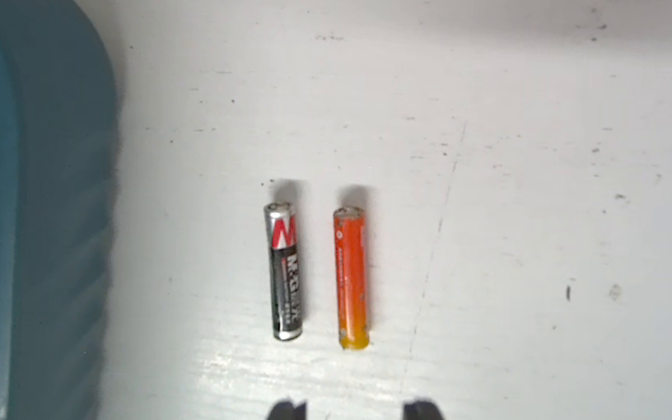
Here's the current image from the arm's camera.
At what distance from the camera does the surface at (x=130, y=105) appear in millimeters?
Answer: 185
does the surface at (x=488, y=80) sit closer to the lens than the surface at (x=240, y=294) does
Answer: yes
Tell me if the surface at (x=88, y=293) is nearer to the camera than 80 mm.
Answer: no
